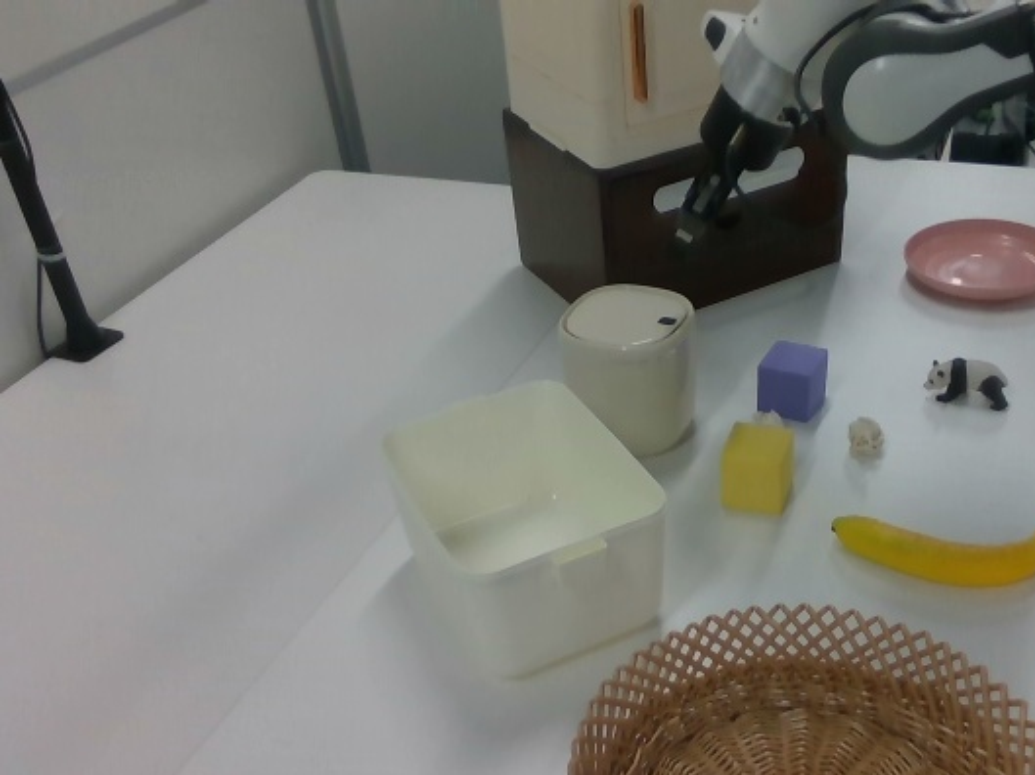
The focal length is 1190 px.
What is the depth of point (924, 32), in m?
0.867
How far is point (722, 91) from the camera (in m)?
1.040
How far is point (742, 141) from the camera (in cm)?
103.4
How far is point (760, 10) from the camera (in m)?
0.978
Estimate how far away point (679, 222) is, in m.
1.105
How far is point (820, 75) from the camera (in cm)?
98.4
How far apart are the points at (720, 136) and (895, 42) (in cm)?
21.0
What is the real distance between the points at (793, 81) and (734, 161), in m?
0.093
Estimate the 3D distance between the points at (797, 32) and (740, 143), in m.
0.111
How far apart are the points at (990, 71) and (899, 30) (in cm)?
7.5
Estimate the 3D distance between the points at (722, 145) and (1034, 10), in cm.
29.5
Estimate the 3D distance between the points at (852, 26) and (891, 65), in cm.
10.7
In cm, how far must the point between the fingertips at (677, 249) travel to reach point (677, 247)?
1.6
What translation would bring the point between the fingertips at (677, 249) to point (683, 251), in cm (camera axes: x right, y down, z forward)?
0.5, 0.5, -1.8
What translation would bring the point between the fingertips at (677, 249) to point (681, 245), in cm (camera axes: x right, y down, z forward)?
0.3, 0.0, -2.1
